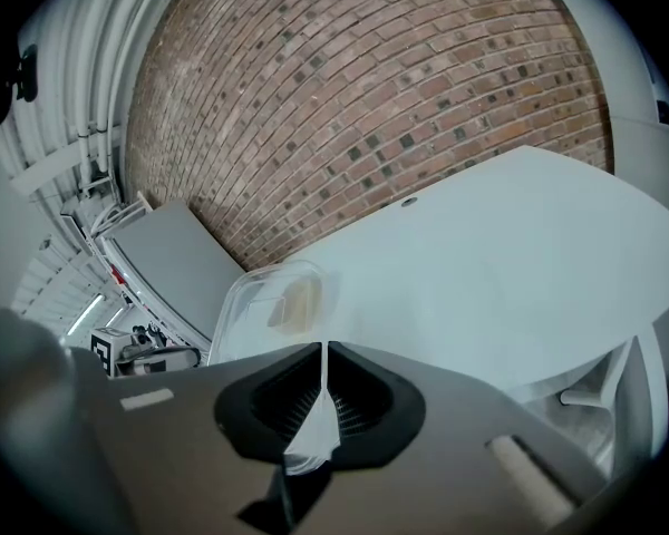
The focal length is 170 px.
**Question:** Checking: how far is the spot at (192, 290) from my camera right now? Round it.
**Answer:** 31 inches

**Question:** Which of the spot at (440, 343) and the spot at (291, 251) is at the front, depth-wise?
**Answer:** the spot at (440, 343)

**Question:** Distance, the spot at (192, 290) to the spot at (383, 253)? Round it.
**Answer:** 40 inches

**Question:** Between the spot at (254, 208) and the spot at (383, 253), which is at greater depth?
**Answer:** the spot at (254, 208)

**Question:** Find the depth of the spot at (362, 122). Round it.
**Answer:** 18 inches

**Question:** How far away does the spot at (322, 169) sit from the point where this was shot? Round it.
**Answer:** 24 inches

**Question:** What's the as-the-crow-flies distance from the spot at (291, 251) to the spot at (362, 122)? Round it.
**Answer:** 28 inches

